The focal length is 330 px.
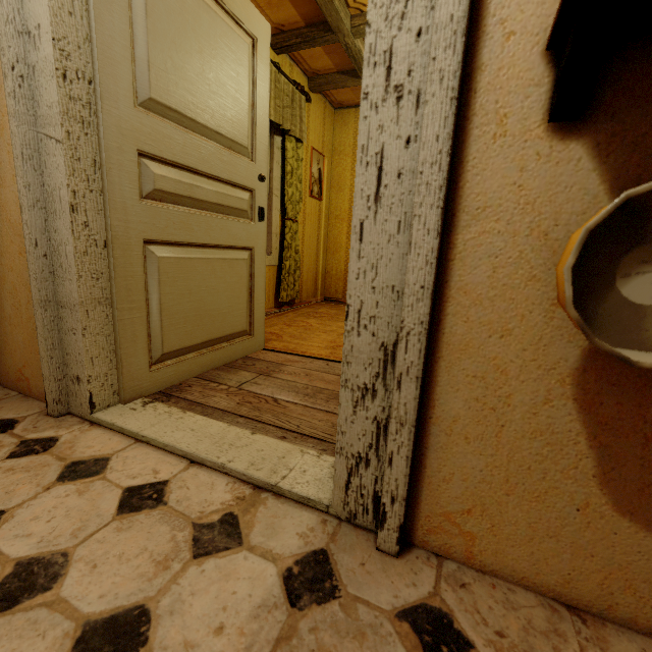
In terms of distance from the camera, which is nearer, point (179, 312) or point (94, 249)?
point (94, 249)

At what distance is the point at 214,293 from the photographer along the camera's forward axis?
191 cm

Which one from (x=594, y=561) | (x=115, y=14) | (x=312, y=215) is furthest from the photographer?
(x=312, y=215)

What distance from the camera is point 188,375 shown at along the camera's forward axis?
5.94 ft

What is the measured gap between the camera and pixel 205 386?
1798mm

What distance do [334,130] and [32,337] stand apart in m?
4.86

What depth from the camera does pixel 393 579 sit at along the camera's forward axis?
2.55 ft

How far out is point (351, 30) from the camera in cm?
305

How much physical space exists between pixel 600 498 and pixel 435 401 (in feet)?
1.22

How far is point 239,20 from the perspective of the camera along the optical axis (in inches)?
70.8

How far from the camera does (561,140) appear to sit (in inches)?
23.9

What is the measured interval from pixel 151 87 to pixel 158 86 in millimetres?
41

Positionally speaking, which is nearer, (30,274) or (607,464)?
(607,464)

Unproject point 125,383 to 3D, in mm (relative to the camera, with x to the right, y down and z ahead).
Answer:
(-901, 259, 1468)

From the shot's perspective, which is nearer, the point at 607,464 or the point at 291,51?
the point at 607,464

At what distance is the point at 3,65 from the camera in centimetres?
113

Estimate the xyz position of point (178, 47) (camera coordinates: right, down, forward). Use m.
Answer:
(-0.67, -1.26, 1.48)

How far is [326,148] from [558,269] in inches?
199

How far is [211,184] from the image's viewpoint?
1.78m

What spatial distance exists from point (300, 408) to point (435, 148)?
4.20ft

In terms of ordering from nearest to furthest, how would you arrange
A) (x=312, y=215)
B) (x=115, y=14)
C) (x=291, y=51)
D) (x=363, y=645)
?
1. (x=363, y=645)
2. (x=115, y=14)
3. (x=291, y=51)
4. (x=312, y=215)

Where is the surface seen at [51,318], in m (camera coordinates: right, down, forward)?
(-1.11, -0.03, 1.32)

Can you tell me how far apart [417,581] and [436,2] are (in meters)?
1.22
